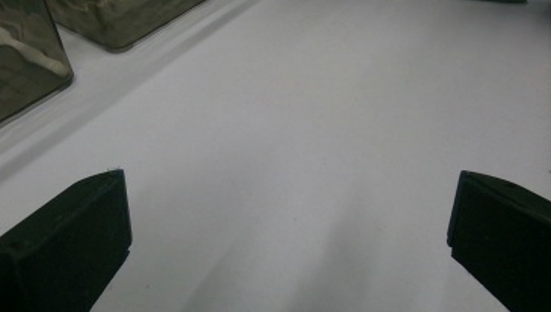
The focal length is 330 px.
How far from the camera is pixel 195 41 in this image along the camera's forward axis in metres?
0.232

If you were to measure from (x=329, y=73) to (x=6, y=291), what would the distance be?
21.1 centimetres

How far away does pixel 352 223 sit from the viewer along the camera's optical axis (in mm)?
156

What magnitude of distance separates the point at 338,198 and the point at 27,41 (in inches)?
6.74

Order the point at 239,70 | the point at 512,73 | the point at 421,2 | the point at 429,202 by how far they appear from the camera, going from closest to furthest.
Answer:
the point at 429,202 < the point at 239,70 < the point at 512,73 < the point at 421,2

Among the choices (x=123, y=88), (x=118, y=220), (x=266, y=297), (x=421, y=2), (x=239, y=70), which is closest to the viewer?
(x=118, y=220)

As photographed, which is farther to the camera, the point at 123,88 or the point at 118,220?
the point at 123,88

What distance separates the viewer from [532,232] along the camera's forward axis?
0.206 ft

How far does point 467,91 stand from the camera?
23.6cm

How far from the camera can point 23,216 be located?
0.136m

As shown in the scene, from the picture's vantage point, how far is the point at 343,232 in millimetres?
152

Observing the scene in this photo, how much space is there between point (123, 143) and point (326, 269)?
0.389 feet

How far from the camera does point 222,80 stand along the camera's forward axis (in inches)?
8.24

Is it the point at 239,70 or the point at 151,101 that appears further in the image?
the point at 239,70

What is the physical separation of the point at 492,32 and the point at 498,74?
0.067 meters

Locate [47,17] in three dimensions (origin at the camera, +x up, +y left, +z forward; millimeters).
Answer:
(69, 114, 158)

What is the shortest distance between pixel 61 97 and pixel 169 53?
0.073 m

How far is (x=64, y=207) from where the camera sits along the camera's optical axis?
0.066 m

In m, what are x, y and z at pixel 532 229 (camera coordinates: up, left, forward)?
(-0.014, -0.048, 0.063)

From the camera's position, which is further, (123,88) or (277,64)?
(277,64)

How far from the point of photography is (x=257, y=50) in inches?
9.23

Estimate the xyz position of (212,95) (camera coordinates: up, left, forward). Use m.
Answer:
(0.037, 0.039, 0.199)

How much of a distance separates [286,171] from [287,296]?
6.3 centimetres
